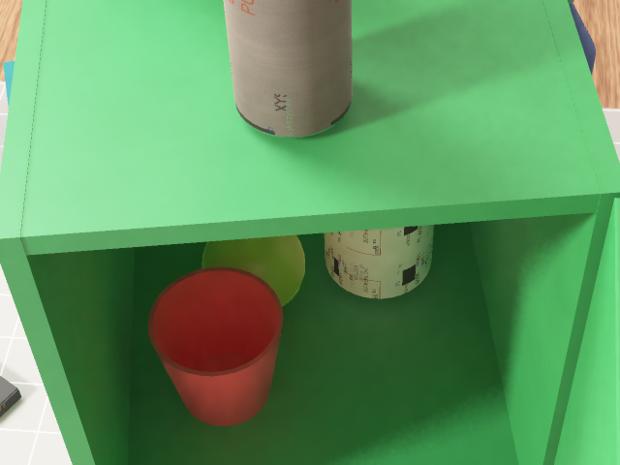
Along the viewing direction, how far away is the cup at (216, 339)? 813 millimetres
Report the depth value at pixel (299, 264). 819 millimetres
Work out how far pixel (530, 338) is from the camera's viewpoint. 695 millimetres
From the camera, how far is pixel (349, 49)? 525 millimetres
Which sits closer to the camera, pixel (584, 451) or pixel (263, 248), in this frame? Pixel (584, 451)
